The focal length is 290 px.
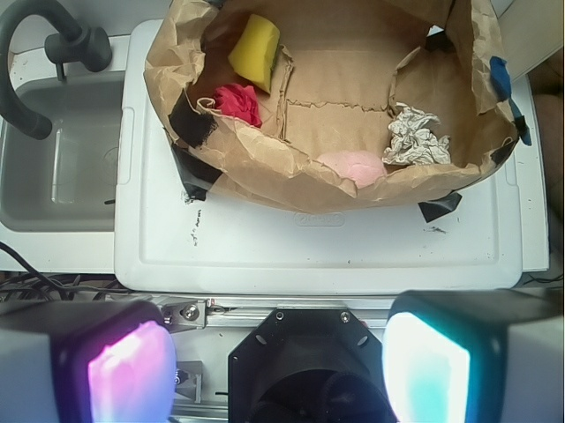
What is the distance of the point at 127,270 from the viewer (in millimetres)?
287

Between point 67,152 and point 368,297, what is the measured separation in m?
0.398

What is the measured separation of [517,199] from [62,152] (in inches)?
21.09

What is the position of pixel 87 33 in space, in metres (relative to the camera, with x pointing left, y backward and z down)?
(0.190, -0.284, -0.192)

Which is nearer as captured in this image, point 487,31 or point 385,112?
point 487,31

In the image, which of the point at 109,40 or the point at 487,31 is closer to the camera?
the point at 487,31

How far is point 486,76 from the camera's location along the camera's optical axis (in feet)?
0.620

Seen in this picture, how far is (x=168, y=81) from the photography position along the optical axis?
181 millimetres

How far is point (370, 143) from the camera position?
0.945ft

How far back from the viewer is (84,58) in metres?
0.302

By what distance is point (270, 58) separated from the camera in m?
0.271

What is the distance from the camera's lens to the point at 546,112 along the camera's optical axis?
0.291 meters

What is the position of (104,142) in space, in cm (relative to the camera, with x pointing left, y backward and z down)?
(20.7, -35.8, -9.3)

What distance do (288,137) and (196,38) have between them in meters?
0.121

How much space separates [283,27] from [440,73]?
6.62 inches

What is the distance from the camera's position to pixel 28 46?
0.335m

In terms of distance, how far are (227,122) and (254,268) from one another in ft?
0.514

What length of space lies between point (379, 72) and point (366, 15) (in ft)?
0.190

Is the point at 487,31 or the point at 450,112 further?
the point at 450,112

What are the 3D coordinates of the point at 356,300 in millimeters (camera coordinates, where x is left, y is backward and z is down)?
(-84, -278, 82)

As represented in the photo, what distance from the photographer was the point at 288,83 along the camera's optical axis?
0.297 m
